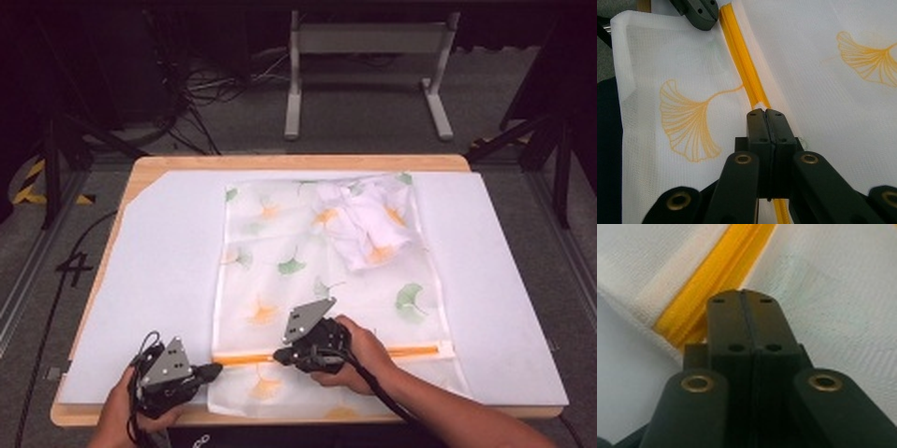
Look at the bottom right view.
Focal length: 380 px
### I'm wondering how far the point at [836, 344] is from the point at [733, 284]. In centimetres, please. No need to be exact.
My estimate is 3cm.

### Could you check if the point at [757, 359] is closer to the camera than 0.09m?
Yep.

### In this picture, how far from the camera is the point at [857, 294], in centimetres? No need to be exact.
Depth: 12cm.

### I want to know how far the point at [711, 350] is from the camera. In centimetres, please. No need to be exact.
That's 7cm.

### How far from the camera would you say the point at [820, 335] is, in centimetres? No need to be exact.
Approximately 11cm.

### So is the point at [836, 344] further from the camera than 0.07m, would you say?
Yep.

